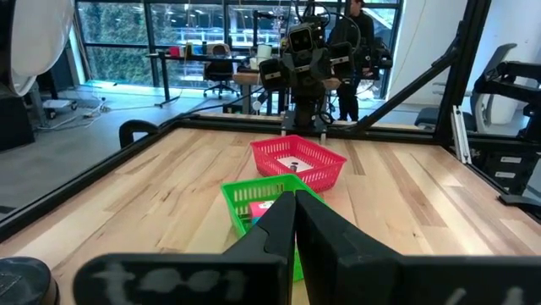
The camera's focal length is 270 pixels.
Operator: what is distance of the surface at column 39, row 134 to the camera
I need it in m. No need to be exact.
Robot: approx. 3.1 m
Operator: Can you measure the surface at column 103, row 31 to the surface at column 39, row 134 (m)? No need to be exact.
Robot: approx. 2.2 m
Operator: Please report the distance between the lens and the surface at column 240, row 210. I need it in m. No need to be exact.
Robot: approx. 0.4 m
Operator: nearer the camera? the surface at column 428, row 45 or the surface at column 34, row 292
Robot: the surface at column 34, row 292
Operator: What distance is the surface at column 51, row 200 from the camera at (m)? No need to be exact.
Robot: approx. 0.4 m
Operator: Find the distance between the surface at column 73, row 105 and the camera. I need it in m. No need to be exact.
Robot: approx. 3.8 m
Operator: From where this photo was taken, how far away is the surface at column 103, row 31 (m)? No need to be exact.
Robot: approx. 4.4 m
